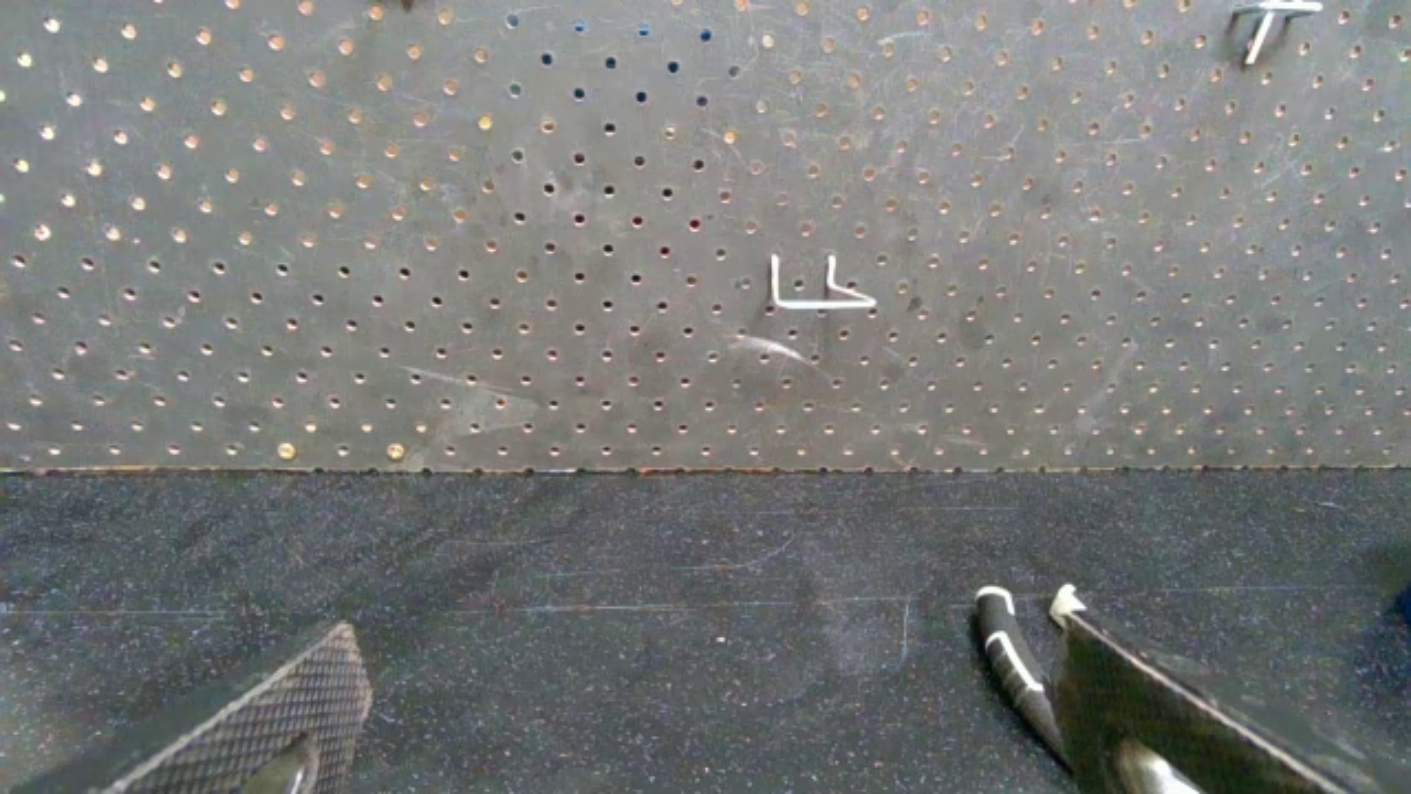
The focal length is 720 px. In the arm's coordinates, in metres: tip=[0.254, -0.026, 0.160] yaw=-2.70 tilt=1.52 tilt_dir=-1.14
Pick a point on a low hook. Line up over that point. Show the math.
Low hook: at (816, 305)
Where the gripper would land: below the picture
Gap right in the picture ≈ 0.057 m
Gap up in the picture ≈ 0.255 m
Picture right, in the arm's axes = (cos(yaw), sin(yaw)) = (cos(-2.70), sin(-2.70)) = (-0.904, -0.427)
Picture up, in the arm's axes = (-sin(yaw), cos(yaw)) = (0.427, -0.904)
Move = gap right · picture right + gap up · picture up = 0.057 · (-0.904, -0.427) + 0.255 · (0.427, -0.904) = (0.057, -0.255) m
Target = tip + move = (0.254, -0.026) + (0.057, -0.255) = (0.311, -0.281) m
Length of the move = √(0.057² + (-0.255)²) = 0.261 m
Lined up before the move (within 0.02 m)? 0.261 ≥ 0.02, so no
